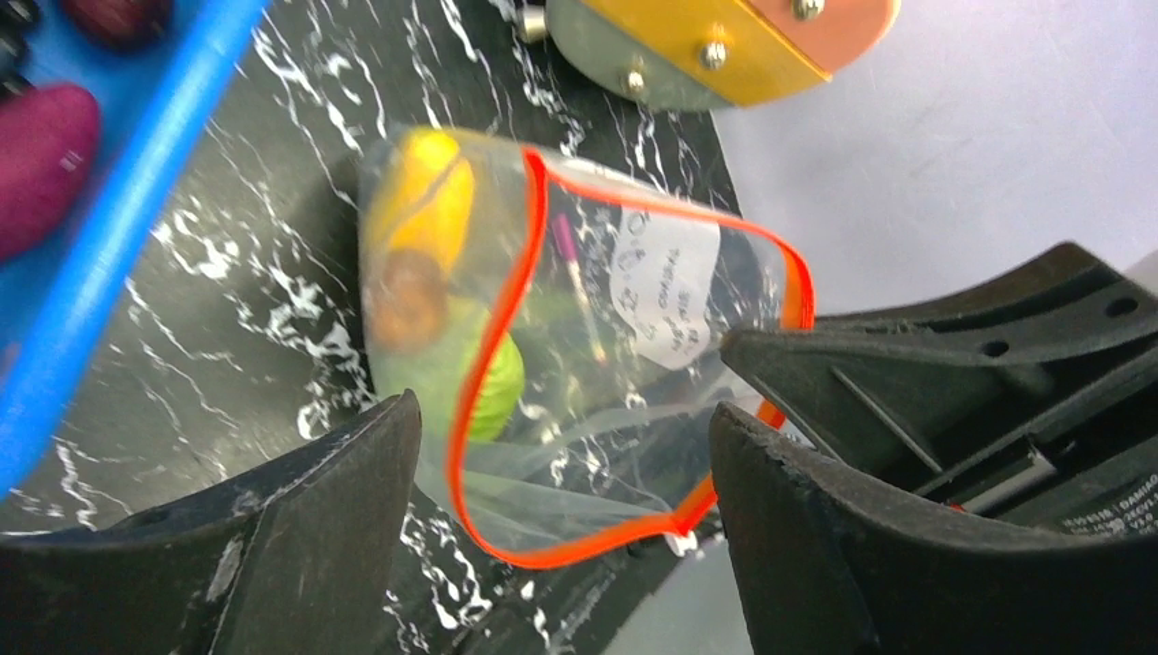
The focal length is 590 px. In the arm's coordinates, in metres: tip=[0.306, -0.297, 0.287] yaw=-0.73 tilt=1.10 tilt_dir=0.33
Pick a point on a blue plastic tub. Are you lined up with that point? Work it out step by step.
Blue plastic tub: pixel (159, 88)
Spot straight below the gripper: (249, 370)
Error right in the image ≈ -0.065 m
Error up in the image ≈ 0.111 m
Image right, in the arm's axes = (cos(yaw), sin(yaw)) = (cos(-0.73), sin(-0.73)) = (0.745, -0.667)
Image up, in the arm's axes = (-sin(yaw), cos(yaw)) = (0.667, 0.745)
Move = error right × image right + error up × image up = -0.065 × (0.745, -0.667) + 0.111 × (0.667, 0.745) = (0.026, 0.126) m
New position = tip + move = (0.306, -0.297) + (0.026, 0.126) = (0.332, -0.171) m
Length of the move = √(0.026² + 0.126²) = 0.129 m
Lined up (within 0.02 m)? 0.129 ≥ 0.02, so no
